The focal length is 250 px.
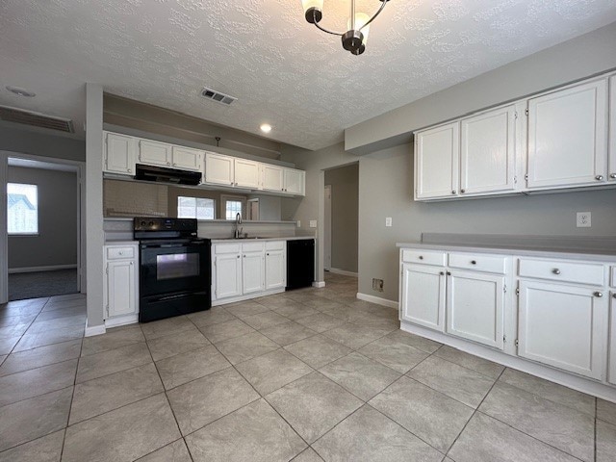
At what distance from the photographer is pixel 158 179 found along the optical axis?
132 inches

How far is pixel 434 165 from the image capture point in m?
2.67

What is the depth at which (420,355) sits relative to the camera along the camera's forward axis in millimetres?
2180

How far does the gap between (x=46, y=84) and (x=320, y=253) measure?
4.05 metres

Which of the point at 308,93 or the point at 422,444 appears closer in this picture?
the point at 422,444

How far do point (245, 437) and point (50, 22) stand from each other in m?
2.95

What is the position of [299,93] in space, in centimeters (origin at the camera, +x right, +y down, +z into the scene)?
(-9, -146, 270)

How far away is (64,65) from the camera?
2.26 m

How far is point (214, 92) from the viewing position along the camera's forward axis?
8.80 feet

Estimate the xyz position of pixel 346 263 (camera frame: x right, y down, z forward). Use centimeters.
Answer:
(91, 77, 609)

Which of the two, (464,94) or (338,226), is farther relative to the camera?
(338,226)

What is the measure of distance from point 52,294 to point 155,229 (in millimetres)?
2814

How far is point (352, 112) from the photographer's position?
121 inches

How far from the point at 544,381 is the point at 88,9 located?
4040 mm

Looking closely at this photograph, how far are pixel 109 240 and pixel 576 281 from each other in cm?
437

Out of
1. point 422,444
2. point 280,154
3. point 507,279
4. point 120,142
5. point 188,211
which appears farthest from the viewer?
point 280,154

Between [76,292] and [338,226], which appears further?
[338,226]

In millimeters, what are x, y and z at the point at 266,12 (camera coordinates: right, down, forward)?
(-275, -1433, 1669)

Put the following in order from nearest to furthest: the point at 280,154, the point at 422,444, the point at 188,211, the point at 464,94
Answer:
the point at 422,444
the point at 464,94
the point at 188,211
the point at 280,154

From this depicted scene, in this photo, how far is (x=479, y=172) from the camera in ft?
7.68

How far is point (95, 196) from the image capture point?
2537 mm

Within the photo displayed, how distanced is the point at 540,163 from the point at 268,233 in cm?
391

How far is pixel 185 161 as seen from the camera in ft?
11.5
